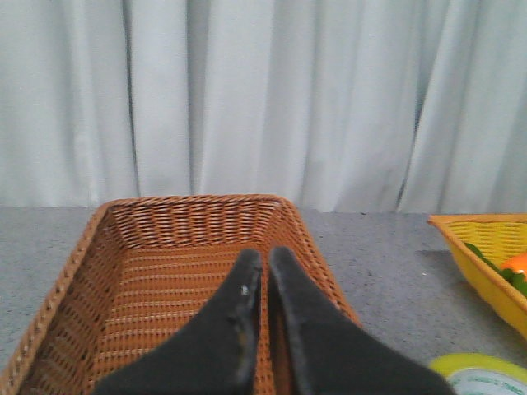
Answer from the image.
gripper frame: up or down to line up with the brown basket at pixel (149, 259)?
Down.
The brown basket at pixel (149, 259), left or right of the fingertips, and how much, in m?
Left: 0.132 m.
